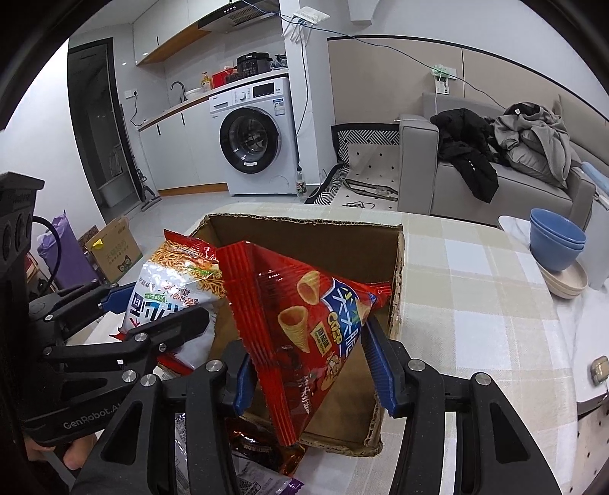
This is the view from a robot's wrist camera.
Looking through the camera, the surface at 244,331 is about 6.9 cm away.
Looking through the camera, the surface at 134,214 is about 227.7 cm away.
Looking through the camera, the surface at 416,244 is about 38.1 cm away.
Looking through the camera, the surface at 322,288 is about 8.9 cm away.
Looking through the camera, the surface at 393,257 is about 22.2 cm away.
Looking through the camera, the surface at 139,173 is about 223.7 cm away.
